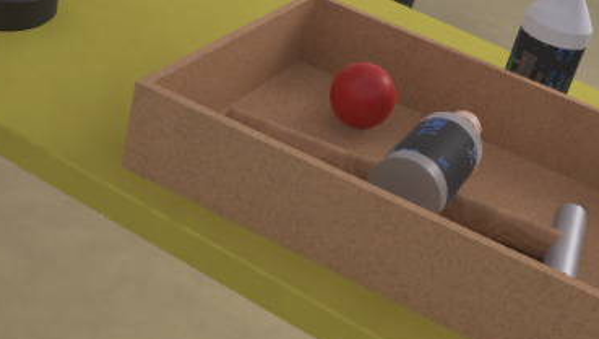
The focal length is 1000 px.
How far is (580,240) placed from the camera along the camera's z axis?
78.6 cm

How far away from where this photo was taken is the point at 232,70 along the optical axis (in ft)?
2.84

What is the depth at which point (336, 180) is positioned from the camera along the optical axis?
2.262 feet

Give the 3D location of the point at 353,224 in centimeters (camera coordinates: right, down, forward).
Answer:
(3.8, 3.8, 69.7)

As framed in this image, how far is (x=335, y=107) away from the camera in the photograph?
89.1cm

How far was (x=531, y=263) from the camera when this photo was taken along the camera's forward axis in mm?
649

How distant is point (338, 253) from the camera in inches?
28.04

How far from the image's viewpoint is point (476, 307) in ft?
2.22

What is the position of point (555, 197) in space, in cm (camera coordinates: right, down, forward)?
(22.9, 2.5, 88.6)

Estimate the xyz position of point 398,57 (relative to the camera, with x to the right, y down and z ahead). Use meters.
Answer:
(0.096, -0.108, 0.956)

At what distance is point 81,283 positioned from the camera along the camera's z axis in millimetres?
1745

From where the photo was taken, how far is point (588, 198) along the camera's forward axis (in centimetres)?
89.8
